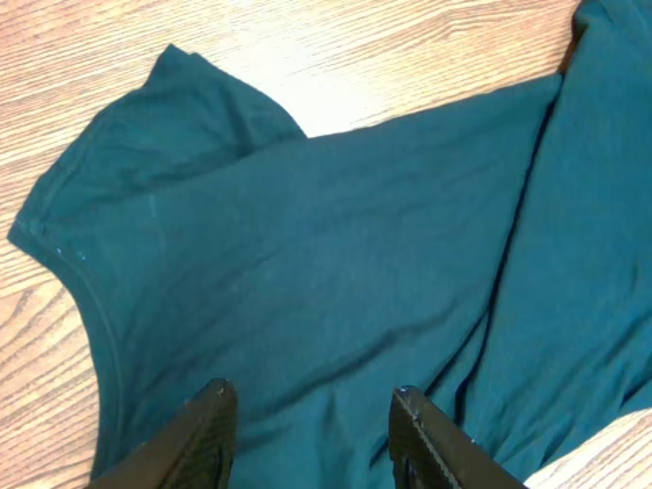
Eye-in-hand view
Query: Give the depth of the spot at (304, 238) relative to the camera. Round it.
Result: about 0.34 m
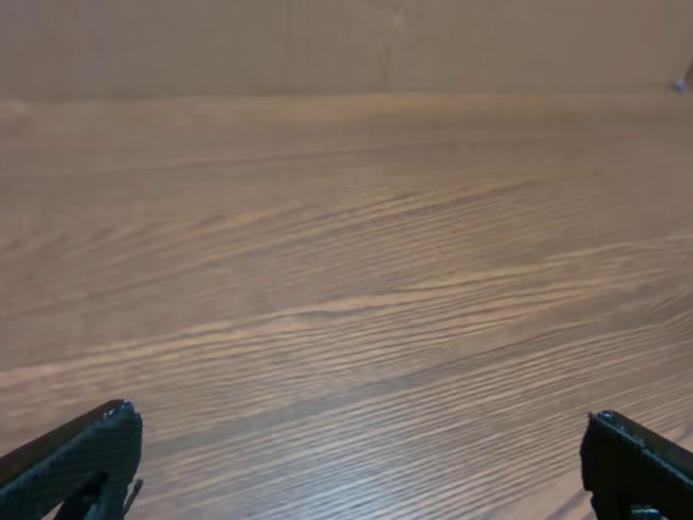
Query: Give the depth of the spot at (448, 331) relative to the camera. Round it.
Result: about 0.33 m
